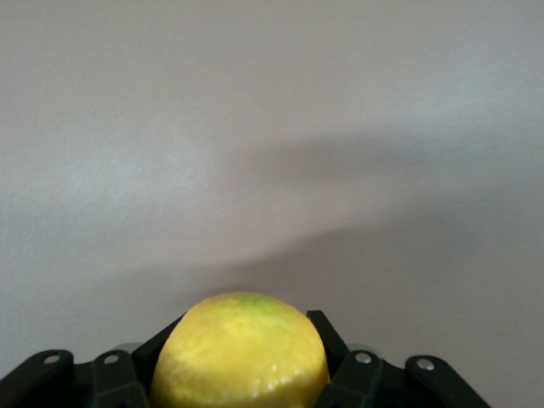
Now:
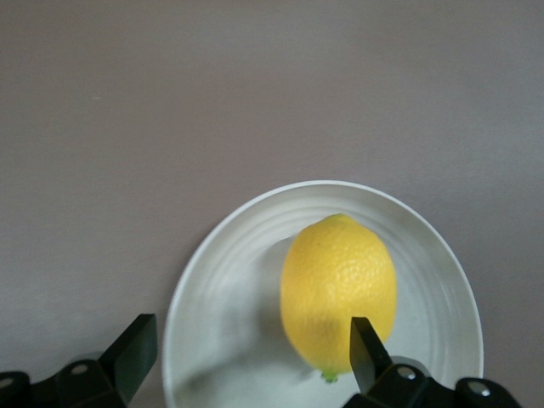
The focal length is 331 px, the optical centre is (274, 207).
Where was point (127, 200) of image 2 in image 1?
out of view
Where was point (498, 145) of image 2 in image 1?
out of view
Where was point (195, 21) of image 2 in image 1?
out of view
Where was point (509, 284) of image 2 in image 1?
out of view
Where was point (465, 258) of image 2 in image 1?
out of view
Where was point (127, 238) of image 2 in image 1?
out of view
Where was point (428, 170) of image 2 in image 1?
out of view
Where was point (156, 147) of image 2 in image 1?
out of view
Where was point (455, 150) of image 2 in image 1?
out of view
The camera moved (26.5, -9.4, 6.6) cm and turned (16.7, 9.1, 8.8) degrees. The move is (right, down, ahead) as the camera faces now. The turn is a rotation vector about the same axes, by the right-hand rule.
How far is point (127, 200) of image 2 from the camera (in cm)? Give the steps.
Match in image 1: out of view, so can't triangulate
Depth by eye ≈ 21.1 cm
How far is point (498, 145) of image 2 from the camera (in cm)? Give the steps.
Match in image 1: out of view, so can't triangulate
Depth by eye ≈ 27.7 cm
